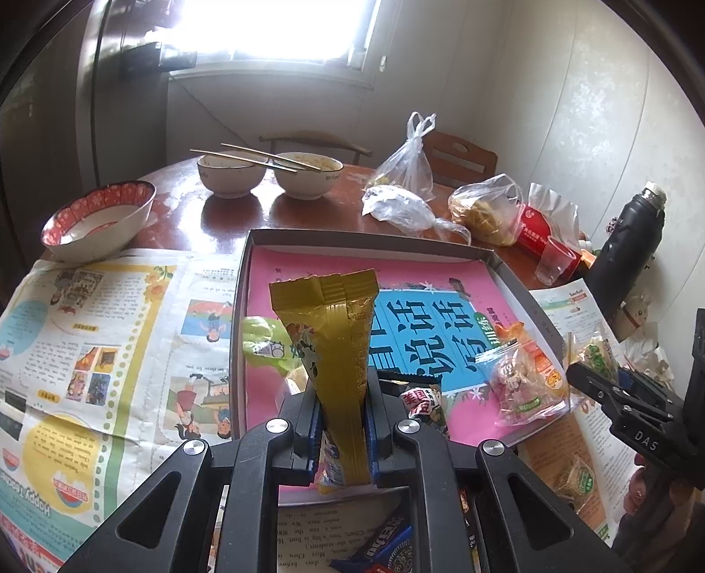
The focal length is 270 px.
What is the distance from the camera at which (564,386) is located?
0.180m

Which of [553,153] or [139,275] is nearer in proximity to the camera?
[139,275]

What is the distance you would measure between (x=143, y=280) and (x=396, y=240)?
27.1 cm

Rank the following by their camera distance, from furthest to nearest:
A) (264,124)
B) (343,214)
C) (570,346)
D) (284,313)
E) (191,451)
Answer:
(264,124) → (343,214) → (570,346) → (284,313) → (191,451)

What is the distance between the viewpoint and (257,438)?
0.068 metres

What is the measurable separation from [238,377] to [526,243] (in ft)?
1.825

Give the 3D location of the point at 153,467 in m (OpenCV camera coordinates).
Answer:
(-0.119, 0.105, 0.103)

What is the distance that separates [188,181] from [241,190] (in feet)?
0.495

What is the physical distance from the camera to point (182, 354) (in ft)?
0.559

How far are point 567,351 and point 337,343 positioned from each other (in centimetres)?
20.0

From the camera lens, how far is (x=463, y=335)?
24.0 centimetres

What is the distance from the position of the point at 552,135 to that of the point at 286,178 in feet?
3.654

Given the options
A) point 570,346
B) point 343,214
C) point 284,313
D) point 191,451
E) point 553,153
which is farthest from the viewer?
point 553,153

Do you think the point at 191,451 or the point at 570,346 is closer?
the point at 191,451

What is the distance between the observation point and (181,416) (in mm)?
137

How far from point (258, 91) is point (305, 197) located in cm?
92.6

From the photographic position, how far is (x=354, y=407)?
0.090 meters

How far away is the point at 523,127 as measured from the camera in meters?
0.915

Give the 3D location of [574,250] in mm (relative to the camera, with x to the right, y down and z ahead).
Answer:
(458, -82, 425)

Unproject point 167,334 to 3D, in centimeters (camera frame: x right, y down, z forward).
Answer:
(-14.6, 3.6, 17.8)

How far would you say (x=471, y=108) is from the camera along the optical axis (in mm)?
1138

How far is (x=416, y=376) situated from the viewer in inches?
6.63

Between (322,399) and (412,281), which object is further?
(412,281)
